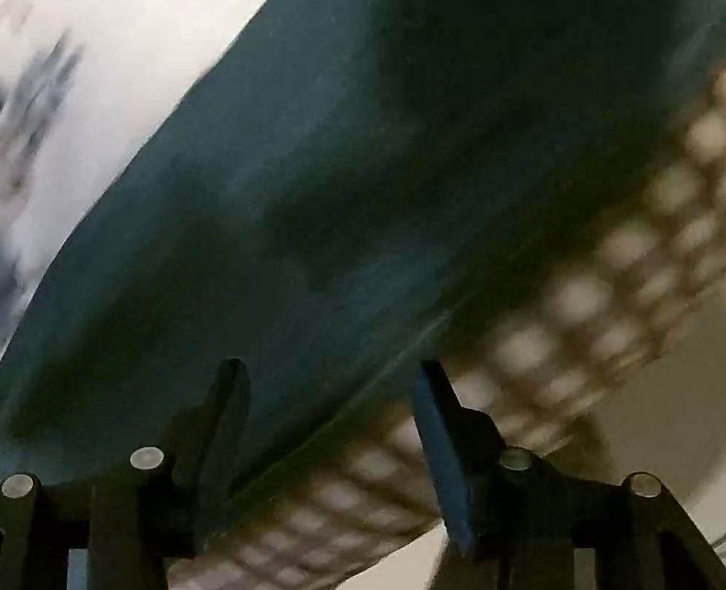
What's the distance from my viewpoint to the spot at (145, 60)?
The spot at (145, 60) sits about 24.1 cm away.

Depth check: which is nearer the camera, the spot at (32, 174) or the spot at (103, 11)?
Should be the spot at (103, 11).

What distance is the spot at (210, 9) from the camera at?
About 22.2 cm from the camera.

Camera distance of the spot at (42, 159)?
About 28.6 cm.

Checking: how far is the spot at (483, 528) from my camera right now?
Around 7.0 cm.

What depth does the camera see the spot at (235, 4) at?
21.9 cm.

How far apart, point to point, are the spot at (103, 11) and the spot at (145, 60)?
I get 6.4 cm.

